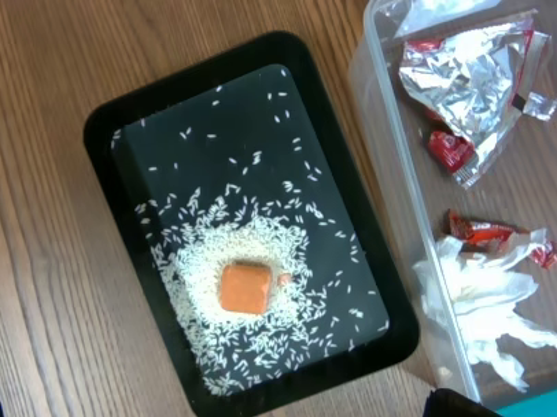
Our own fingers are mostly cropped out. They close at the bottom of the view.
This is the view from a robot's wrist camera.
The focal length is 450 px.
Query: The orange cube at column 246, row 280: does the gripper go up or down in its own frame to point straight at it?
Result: down
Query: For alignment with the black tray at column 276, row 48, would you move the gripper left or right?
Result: right
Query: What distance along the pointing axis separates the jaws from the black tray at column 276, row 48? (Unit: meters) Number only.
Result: 0.331
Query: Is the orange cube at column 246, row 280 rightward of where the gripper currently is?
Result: Yes.
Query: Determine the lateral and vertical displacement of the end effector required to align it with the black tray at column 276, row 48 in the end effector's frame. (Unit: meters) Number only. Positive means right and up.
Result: [0.053, 0.059]
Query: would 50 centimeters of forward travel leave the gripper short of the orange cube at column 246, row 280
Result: No.
